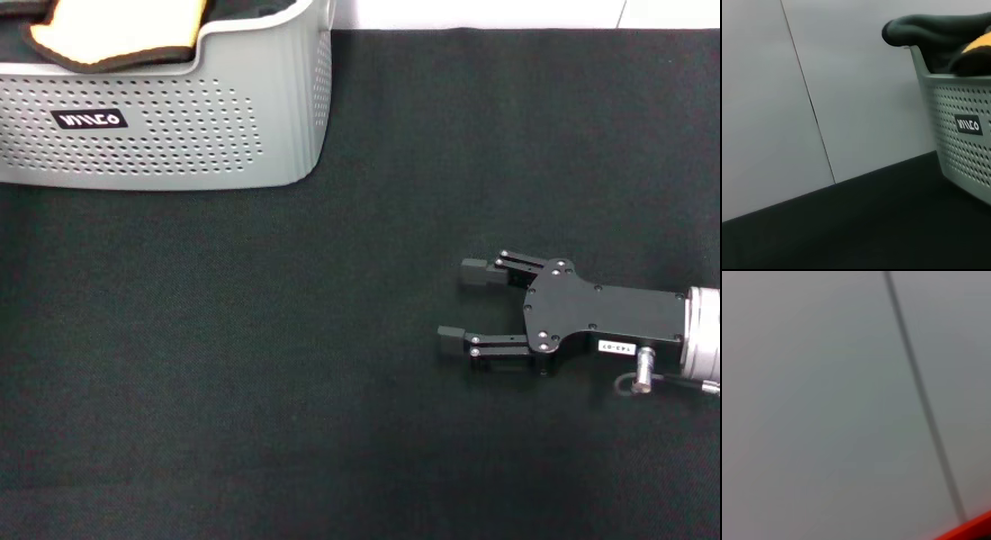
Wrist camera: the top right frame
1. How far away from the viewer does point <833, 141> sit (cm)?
I'd say 73.6 centimetres.
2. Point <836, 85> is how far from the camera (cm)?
Depth: 72.4 centimetres.
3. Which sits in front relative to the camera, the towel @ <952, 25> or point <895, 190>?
Should be the towel @ <952, 25>.
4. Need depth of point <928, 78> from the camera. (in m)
0.540 metres or so.
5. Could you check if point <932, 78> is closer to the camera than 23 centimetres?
No.
